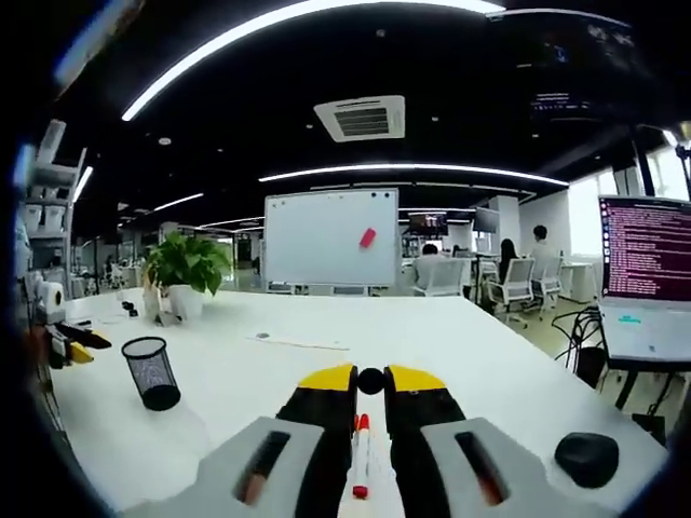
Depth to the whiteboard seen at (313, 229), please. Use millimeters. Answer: I'd estimate 1478 millimeters.
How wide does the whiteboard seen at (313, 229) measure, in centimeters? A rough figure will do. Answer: 62 centimeters, roughly.
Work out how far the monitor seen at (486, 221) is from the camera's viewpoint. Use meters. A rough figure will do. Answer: I'd estimate 3.55 meters.
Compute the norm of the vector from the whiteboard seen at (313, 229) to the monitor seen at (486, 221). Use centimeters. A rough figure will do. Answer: My estimate is 330 centimeters.
